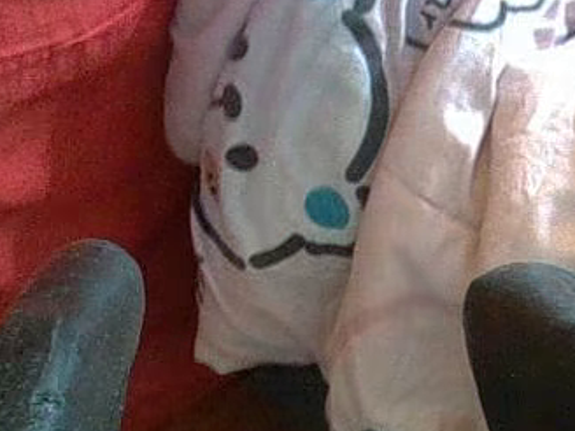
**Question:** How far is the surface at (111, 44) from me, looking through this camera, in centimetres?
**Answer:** 39.7 centimeters

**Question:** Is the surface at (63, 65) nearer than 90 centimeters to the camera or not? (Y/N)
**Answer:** Y

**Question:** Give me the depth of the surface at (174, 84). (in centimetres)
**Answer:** 46.0 centimeters

